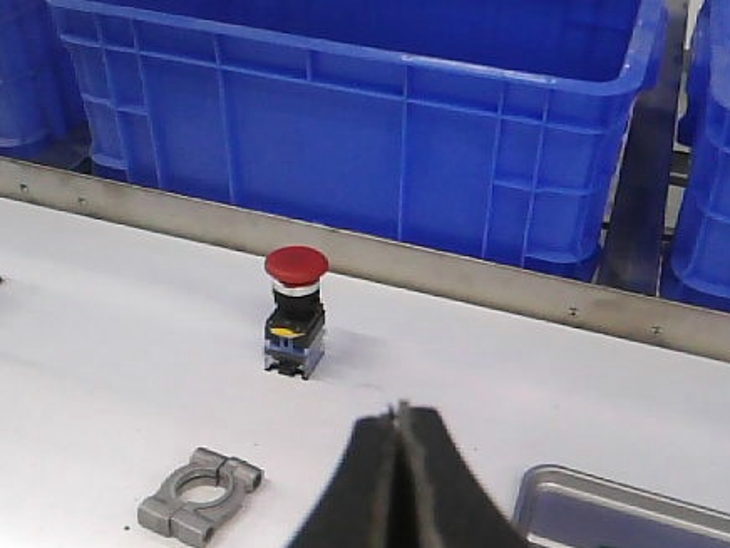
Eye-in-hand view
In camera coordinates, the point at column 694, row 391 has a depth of 53.1 cm.
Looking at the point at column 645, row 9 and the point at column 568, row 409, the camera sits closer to the point at column 568, row 409.
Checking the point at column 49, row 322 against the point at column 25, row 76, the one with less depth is the point at column 49, row 322.
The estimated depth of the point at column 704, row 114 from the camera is 52.2 cm.
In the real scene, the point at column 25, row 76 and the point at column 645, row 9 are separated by 48.9 cm, point to point.
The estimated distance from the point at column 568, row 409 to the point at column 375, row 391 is 11.9 cm.
